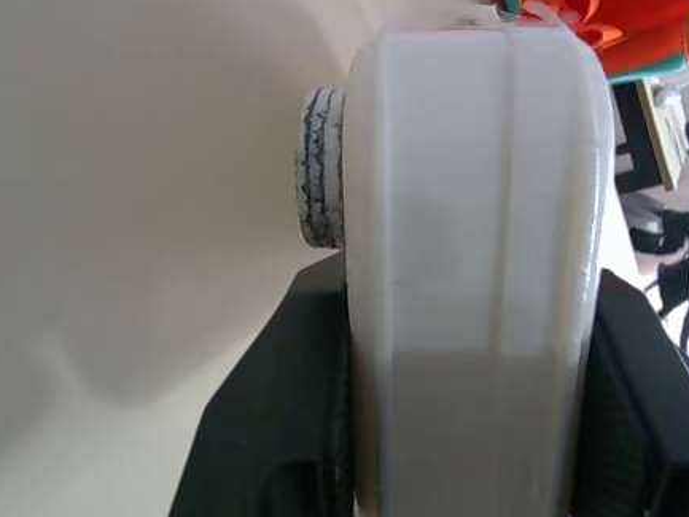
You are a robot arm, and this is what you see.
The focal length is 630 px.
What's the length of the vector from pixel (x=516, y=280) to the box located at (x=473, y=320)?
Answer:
Around 0.6 centimeters, point to point.
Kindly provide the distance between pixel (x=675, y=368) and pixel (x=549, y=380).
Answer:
I'd say 1.3 centimeters.
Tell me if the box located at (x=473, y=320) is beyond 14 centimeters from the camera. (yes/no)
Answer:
No.
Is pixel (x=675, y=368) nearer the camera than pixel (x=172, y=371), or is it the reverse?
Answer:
Looks like pixel (x=675, y=368).
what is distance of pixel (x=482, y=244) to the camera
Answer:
The camera is 6.0 centimeters from pixel (x=482, y=244).
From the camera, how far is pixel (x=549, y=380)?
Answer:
6.3 centimeters from the camera.
